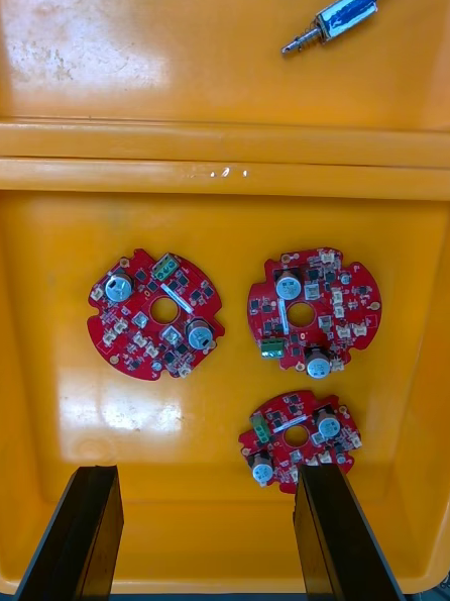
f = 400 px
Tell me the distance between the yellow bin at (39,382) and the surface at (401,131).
About 29 cm, straight-line.

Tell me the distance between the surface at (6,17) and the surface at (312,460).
About 36 cm, straight-line.

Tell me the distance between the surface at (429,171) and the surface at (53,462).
About 34 cm, straight-line.

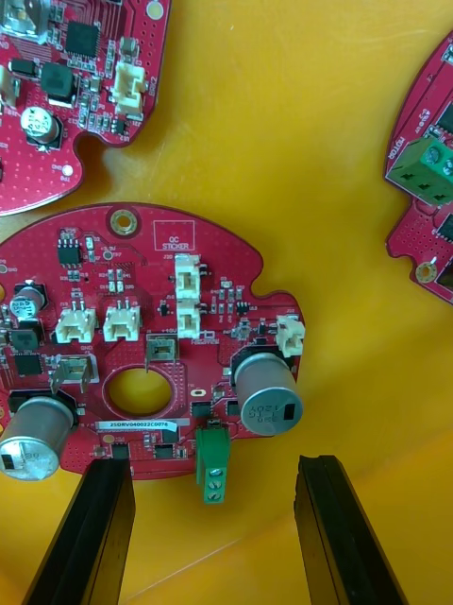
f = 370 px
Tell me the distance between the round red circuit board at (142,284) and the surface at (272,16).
About 7 cm, straight-line.

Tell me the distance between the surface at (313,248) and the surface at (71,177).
About 7 cm, straight-line.

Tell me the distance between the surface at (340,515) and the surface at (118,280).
About 7 cm, straight-line.

